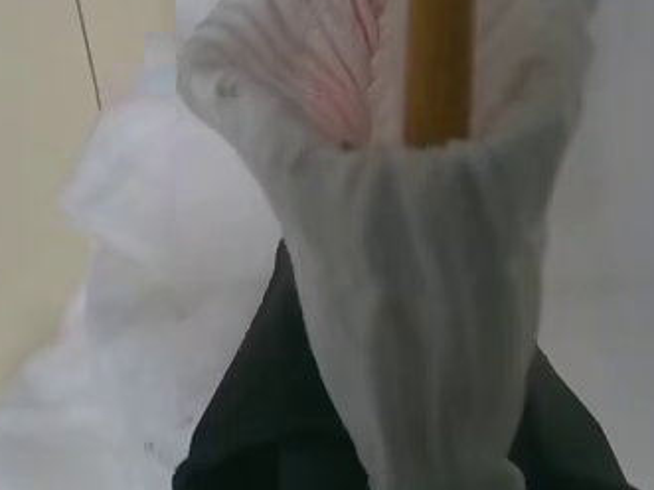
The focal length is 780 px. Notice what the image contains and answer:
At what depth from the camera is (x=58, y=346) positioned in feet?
0.90

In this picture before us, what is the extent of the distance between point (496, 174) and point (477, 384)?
0.059 feet

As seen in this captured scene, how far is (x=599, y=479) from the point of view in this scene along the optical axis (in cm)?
6.9

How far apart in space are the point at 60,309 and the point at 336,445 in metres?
0.23

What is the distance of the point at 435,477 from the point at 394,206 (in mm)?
23

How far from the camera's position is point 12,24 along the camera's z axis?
0.28 m

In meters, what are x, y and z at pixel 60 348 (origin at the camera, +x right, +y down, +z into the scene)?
(-0.093, 0.036, 0.271)

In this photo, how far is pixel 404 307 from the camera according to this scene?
6.7 cm

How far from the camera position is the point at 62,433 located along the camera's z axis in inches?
10.32

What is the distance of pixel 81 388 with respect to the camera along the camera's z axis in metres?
0.25

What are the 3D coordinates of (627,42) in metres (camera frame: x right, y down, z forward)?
(0.065, -0.044, 0.167)

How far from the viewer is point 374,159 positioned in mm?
65

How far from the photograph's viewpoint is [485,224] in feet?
0.22

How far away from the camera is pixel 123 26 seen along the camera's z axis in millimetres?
245

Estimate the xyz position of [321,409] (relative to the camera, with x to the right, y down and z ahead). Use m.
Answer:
(-0.001, 0.015, 0.070)
